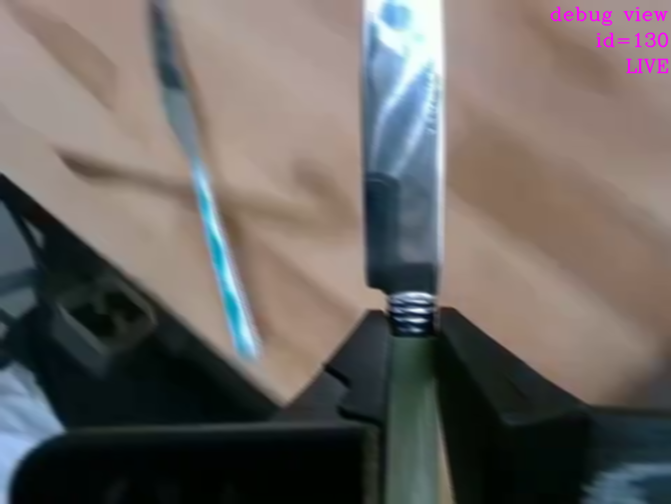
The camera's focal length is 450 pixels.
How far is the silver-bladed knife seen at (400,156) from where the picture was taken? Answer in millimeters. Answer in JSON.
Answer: {"answer_mm": 90}
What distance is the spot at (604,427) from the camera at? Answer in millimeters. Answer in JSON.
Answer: {"answer_mm": 39}
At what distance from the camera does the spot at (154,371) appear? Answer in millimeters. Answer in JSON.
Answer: {"answer_mm": 334}
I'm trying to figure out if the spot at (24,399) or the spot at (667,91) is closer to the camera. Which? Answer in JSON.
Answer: {"answer": "spot at (667,91)"}
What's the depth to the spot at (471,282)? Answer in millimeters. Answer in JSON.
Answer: {"answer_mm": 232}
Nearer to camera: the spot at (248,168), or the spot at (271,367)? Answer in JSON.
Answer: {"answer": "spot at (248,168)"}
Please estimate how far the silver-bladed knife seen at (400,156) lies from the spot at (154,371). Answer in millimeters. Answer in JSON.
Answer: {"answer_mm": 302}
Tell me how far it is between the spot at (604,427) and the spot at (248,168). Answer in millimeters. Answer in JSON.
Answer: {"answer_mm": 247}
